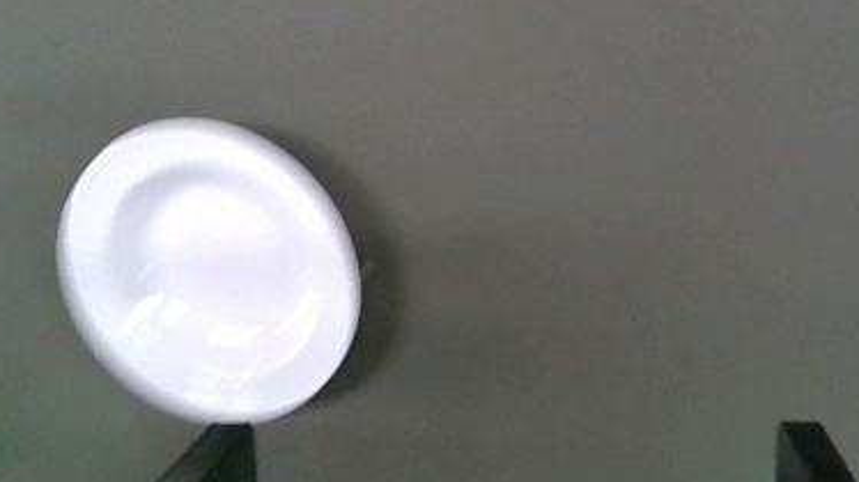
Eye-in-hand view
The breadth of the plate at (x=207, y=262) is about 22 centimetres.
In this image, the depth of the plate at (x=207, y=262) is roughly 64 centimetres.
